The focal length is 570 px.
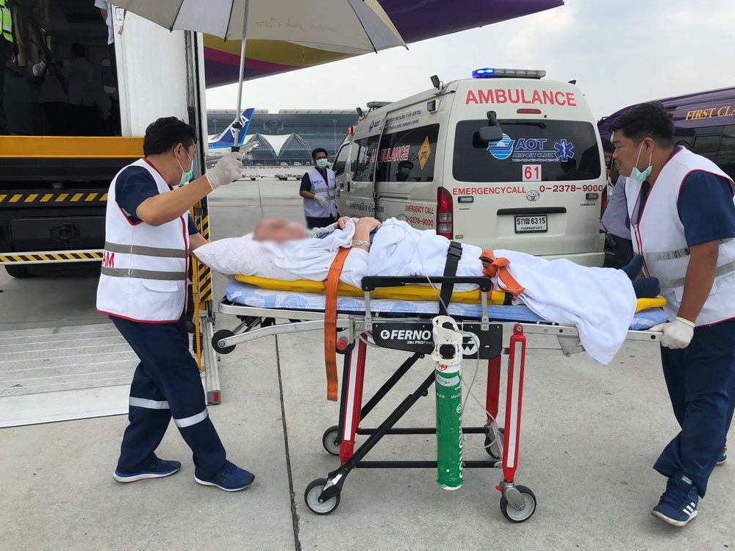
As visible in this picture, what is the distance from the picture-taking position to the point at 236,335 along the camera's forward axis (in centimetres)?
248

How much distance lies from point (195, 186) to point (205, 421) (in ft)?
3.64

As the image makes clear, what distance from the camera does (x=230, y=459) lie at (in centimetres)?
307

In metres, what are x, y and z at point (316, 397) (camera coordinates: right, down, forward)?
(-0.34, 0.82, 3.84)

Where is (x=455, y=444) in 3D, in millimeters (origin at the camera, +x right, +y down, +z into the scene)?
(358, 687, 2319)

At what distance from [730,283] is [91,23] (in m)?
6.60

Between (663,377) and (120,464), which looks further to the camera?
(663,377)

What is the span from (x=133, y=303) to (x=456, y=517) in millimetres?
1737

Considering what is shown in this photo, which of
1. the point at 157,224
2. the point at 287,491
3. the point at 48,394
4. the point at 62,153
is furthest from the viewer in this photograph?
the point at 62,153

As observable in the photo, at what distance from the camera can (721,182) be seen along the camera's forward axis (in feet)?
7.79

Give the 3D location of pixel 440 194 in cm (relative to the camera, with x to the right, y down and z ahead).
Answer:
(64, -71, 500)

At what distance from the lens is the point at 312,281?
2409mm

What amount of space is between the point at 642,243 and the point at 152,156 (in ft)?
7.55

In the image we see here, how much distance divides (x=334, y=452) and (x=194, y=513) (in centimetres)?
79

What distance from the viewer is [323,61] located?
1102 cm

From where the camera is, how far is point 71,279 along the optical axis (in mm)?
7281

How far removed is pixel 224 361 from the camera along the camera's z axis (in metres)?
4.50

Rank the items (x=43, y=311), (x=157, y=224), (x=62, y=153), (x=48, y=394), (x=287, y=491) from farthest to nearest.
(x=43, y=311) → (x=62, y=153) → (x=48, y=394) → (x=287, y=491) → (x=157, y=224)

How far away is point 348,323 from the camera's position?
2403 mm

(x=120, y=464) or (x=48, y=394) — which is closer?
(x=120, y=464)

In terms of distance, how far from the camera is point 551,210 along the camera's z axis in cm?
522

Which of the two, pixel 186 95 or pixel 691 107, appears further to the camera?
pixel 691 107

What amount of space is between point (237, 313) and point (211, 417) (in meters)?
1.40
